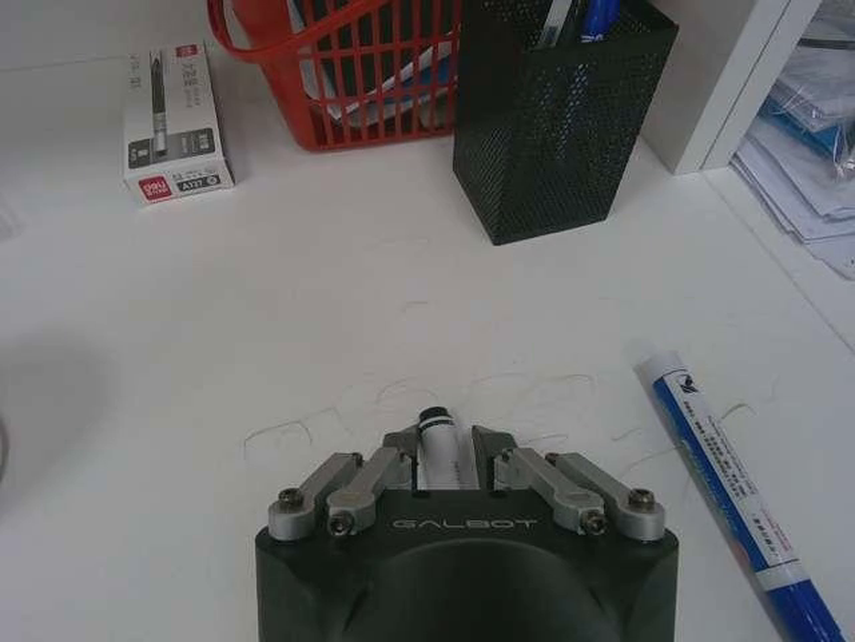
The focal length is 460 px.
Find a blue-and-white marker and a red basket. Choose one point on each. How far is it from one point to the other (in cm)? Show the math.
Blue-and-white marker: pixel (803, 611), depth ~ 15.1 cm
Red basket: pixel (361, 72), depth ~ 25.2 cm
Difference across the image ~ 27.7 cm
Depth difference = 25.2 - 15.1 = 10.1 cm
Distance = sqrt(difference across the image**2 + depth difference**2) = sqrt(27.7**2 + 10.1**2) = 29.5 cm
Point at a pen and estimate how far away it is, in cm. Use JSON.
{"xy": [158, 94], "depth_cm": 29.4}
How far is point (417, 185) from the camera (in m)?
0.284
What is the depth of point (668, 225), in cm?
26.7
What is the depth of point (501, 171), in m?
0.227
